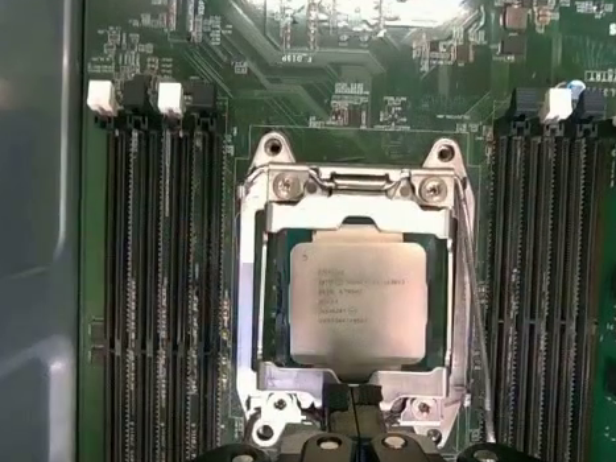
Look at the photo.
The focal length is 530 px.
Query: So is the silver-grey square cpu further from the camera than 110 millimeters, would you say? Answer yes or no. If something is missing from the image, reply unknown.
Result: Yes.
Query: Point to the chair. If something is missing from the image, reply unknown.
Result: unknown
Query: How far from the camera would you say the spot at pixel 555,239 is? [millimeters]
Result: About 167 millimeters.
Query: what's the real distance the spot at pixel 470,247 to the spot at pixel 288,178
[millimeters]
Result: About 63 millimeters.
